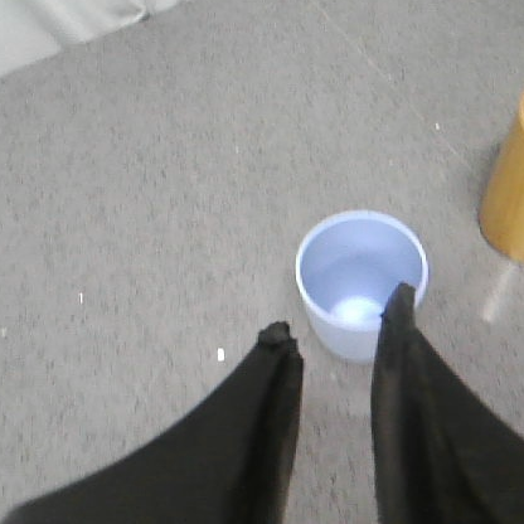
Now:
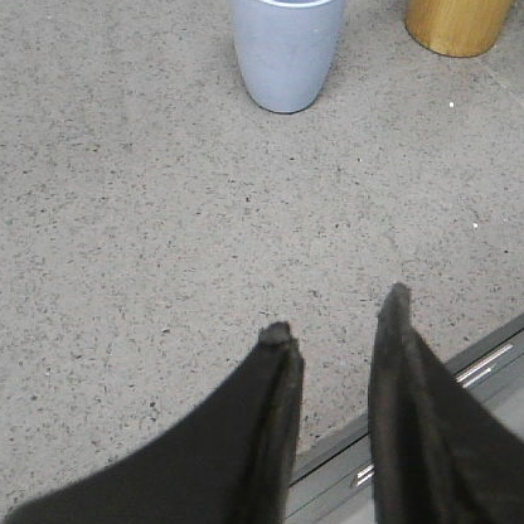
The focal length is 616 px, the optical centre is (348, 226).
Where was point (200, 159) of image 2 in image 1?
hidden
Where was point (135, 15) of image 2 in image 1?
[206, 254]
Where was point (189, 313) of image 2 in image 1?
out of view
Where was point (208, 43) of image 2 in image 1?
[280, 280]
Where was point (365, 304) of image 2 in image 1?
out of view
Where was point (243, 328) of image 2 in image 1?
out of view
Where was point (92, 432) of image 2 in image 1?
out of view
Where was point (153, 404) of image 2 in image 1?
out of view
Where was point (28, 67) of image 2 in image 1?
[110, 336]
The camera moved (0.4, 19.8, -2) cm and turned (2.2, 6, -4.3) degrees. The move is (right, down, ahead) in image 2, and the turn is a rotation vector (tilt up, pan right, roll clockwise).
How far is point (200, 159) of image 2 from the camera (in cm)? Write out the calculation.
Same point in image 1: hidden, so can't triangulate
Depth by eye: about 42.6 cm
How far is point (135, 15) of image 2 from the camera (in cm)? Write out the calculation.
Same point in image 1: (206, 254)
Lens distortion: small
Without the rotation = (206, 254) rotated by (-2.2, -6, 4.3) degrees = (133, 265)
Shift in y = 265 - 15 = 250 px
Pixels from centre = 265 - 226 = 39 px
Depth = (focal length * move down - pixels from centre * move ahead) / shift = (616 * 19.8 - 39 * (-2)) / 250 = (12196.8 - (-78)) / 250 = 12274.8 / 250 = 49.1 cm
